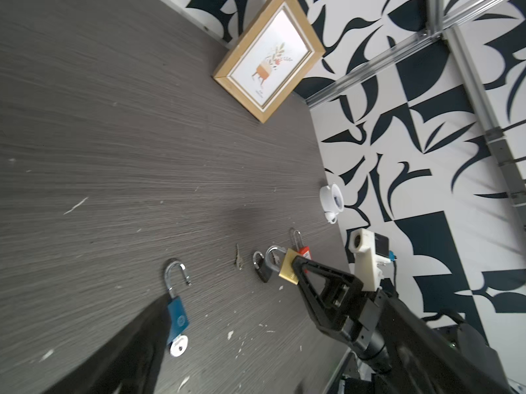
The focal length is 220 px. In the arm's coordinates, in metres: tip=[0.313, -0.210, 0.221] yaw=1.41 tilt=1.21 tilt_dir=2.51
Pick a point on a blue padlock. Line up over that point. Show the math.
Blue padlock: pixel (177, 309)
Where the gripper would land: (100, 321)
Offset right in the picture ≈ 0.067 m
Offset up in the picture ≈ 0.011 m
Picture right, in the arm's axes = (cos(yaw), sin(yaw)) = (cos(1.41), sin(1.41)) = (0.160, 0.987)
Picture up, in the arm's axes = (-sin(yaw), cos(yaw)) = (-0.987, 0.160)
Move = offset right × picture right + offset up × picture up = 0.067 × (0.160, 0.987) + 0.011 × (-0.987, 0.160) = (0.000, 0.068) m
Goal = tip + move = (0.313, -0.210) + (0.000, 0.068) = (0.313, -0.142) m
Length of the move = √(0.000² + 0.068²) = 0.068 m
Lined up before moving (within 0.02 m)? 0.068 ≥ 0.02, so no
